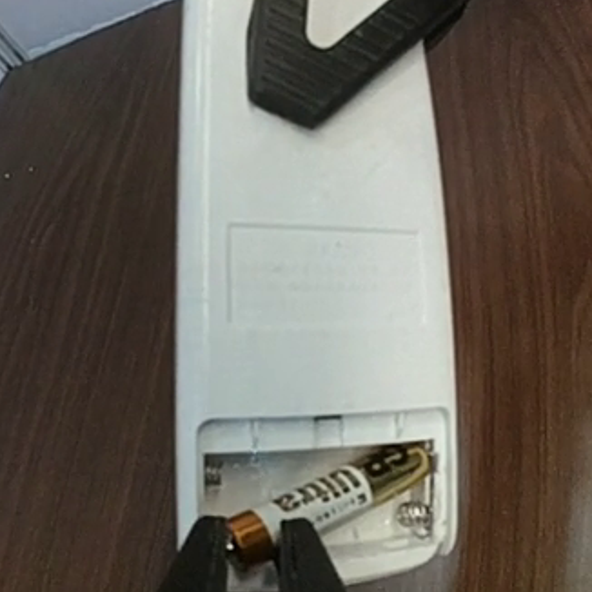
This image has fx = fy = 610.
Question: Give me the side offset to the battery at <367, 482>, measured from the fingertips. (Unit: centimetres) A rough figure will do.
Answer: 2 to the right

